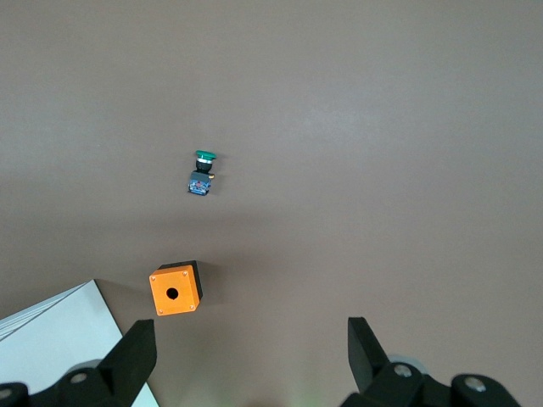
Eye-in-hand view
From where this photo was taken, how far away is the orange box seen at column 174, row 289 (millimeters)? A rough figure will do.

604

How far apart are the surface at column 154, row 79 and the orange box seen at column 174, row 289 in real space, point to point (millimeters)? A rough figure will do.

389

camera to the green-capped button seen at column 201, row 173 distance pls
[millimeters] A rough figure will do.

598

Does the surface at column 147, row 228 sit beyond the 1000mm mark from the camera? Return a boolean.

False

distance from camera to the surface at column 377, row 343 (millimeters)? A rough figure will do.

122

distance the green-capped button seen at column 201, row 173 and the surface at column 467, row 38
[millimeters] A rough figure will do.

535

